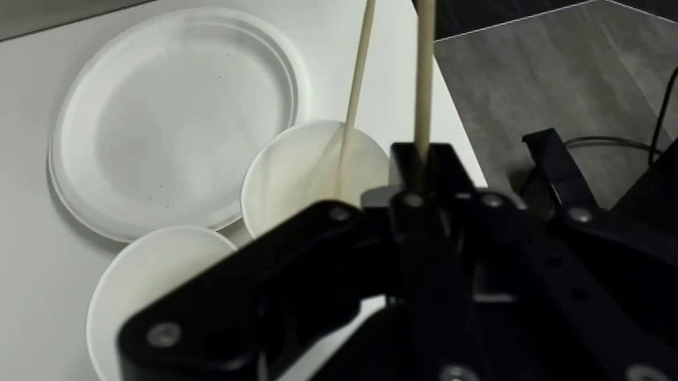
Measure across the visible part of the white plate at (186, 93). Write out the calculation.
Real size ≈ 22.2 cm
Edge pixels: (102, 234), (242, 13)
Size in the image = √((242 − 102)² + (234 − 13)²) = 262 px
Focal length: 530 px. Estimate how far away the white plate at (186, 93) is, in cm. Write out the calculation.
Distance = focal length × real size / size in the image = 530 × 22.2 / 262 = 44.9 cm
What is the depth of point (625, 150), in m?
1.284
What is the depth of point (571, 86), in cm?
139.3
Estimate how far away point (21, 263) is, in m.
0.417
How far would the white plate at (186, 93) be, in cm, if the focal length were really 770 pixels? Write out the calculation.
Distance = focal length × real size / size in the image = 770 × 22.2 / 262 = 65.2 cm
